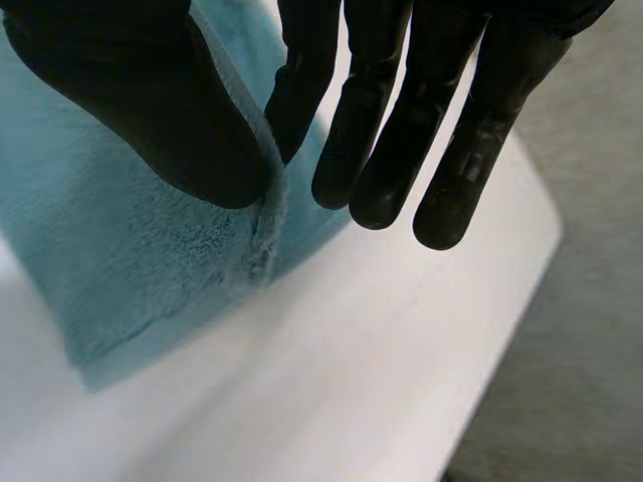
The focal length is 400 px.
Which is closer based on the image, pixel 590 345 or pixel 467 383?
pixel 467 383

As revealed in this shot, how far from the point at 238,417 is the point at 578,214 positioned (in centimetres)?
63.5

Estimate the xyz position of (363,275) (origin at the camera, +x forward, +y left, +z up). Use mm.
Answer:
(375, -43, -36)

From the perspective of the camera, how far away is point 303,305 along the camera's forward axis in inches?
12.89

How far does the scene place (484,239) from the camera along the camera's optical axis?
52.1 centimetres

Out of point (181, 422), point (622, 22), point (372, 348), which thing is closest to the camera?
point (181, 422)

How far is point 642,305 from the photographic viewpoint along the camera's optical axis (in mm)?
657

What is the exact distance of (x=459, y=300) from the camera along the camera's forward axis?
1.497ft

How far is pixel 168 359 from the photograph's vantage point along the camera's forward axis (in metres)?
0.26

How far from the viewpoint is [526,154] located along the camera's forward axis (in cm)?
65.4

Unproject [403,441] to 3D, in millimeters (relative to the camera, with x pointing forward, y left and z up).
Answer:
(369, -80, -191)

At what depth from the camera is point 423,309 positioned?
41.6cm

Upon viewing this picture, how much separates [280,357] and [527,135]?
562 millimetres

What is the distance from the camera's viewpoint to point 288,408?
11.92 inches

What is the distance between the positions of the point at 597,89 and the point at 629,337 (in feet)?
1.45

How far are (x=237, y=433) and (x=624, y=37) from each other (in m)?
0.65

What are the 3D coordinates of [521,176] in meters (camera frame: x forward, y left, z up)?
(0.628, -0.326, 0.098)

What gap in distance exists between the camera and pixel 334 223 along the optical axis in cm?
36.3

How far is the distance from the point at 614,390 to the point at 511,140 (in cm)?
54.3

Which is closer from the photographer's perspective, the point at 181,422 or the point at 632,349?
the point at 181,422

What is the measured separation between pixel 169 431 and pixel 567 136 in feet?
2.17

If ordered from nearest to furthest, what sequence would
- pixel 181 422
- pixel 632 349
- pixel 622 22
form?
pixel 181 422, pixel 622 22, pixel 632 349

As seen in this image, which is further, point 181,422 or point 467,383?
point 467,383
